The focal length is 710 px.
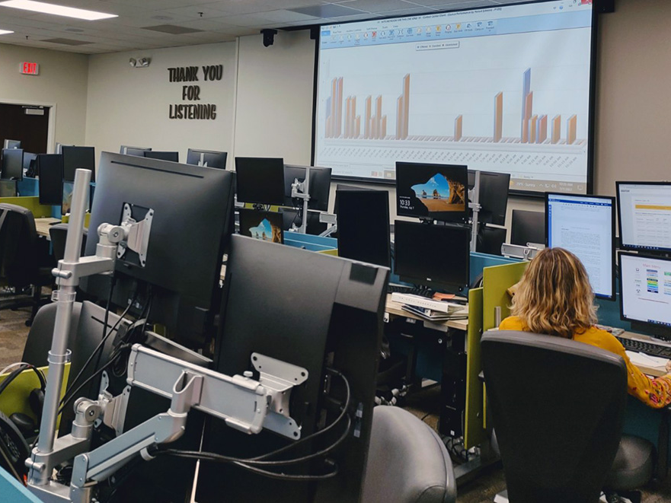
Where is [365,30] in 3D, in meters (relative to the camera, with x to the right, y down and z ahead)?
(0.31, -2.28, 7.32)

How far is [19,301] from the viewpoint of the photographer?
19.4 feet

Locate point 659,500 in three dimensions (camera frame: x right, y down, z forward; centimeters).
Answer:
(134, 103, 297)

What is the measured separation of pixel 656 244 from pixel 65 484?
254 centimetres

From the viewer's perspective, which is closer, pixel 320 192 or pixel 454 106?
pixel 320 192

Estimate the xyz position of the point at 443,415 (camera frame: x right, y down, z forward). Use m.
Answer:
(0.48, 0.74, 3.18)

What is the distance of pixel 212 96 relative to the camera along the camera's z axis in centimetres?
941

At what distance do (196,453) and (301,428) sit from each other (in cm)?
17

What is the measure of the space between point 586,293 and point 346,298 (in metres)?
1.52

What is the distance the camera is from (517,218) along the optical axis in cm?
497

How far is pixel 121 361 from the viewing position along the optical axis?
1277 mm

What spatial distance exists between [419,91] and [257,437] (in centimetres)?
619

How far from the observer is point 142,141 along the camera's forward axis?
34.9ft

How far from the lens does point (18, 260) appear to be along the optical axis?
16.7ft

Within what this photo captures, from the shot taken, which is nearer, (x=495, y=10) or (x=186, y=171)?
(x=186, y=171)

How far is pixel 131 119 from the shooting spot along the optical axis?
35.6 ft

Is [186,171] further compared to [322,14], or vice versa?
[322,14]

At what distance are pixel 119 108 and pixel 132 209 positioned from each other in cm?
1045

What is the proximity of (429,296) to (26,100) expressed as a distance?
30.8 feet

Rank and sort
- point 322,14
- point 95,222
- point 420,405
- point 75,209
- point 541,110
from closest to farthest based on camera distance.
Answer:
point 75,209
point 95,222
point 420,405
point 541,110
point 322,14

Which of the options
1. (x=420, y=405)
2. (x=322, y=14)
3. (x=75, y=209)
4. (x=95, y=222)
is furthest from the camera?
(x=322, y=14)

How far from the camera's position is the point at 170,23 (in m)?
7.88

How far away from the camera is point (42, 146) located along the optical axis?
36.9ft
